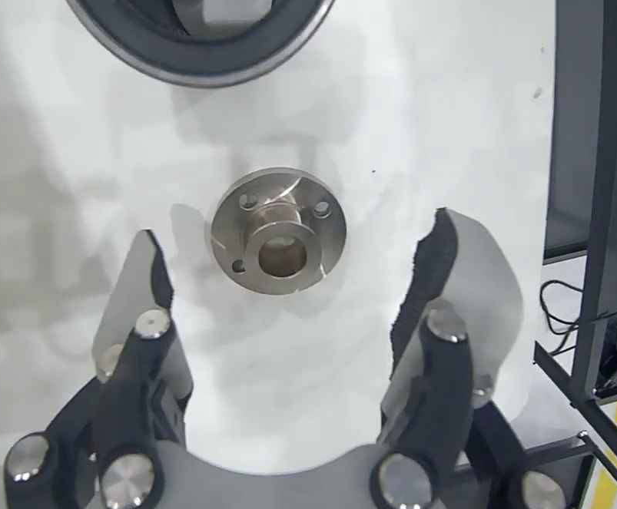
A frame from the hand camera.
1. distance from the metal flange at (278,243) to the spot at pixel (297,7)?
My estimate is 97 mm.
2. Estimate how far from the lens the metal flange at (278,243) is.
I'd estimate 148 mm.
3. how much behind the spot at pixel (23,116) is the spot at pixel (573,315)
That's about 880 mm.
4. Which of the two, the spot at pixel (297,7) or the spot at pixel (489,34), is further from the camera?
The spot at pixel (489,34) is more distant.
